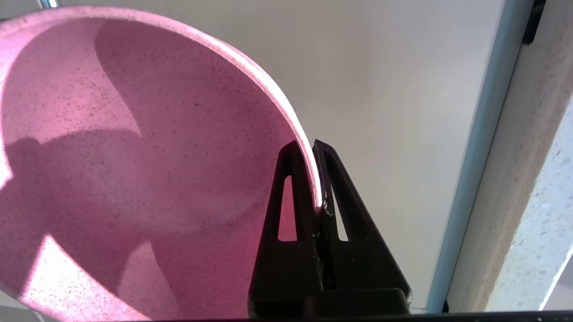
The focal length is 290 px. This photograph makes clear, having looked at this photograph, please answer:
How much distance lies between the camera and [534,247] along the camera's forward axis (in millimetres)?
189

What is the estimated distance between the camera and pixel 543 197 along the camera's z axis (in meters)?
0.168

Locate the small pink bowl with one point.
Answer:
(134, 169)

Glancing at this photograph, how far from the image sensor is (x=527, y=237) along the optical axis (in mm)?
185
